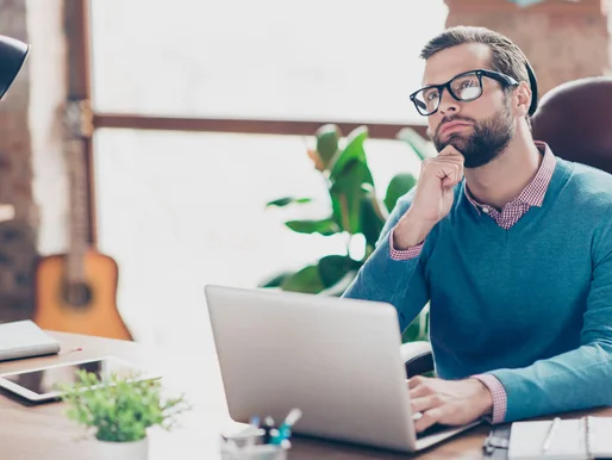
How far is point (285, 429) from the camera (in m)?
1.86
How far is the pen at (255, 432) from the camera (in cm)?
186.1
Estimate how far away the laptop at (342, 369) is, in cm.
204.1
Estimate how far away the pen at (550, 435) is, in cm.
201.4
